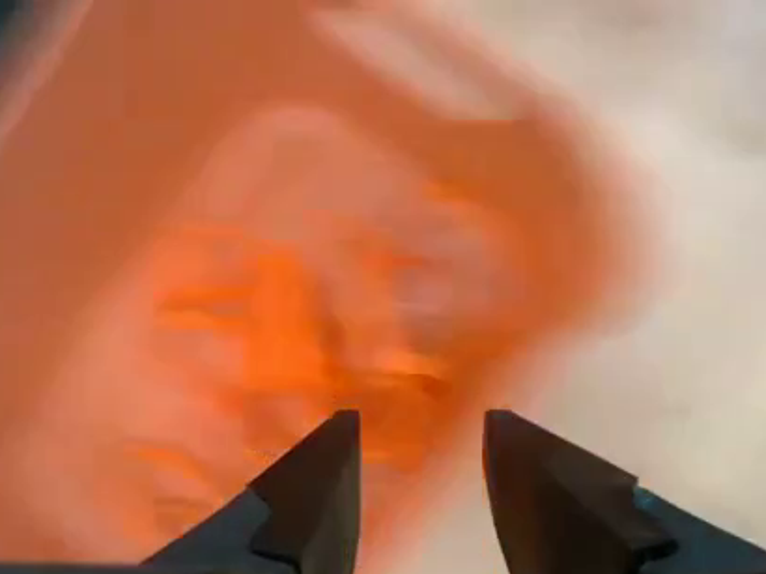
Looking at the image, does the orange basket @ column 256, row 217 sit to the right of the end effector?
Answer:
Nope
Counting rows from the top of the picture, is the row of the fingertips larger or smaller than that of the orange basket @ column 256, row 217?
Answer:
Larger
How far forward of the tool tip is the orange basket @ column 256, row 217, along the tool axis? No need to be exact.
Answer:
About 12 cm
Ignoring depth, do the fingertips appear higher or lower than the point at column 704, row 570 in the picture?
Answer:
Higher
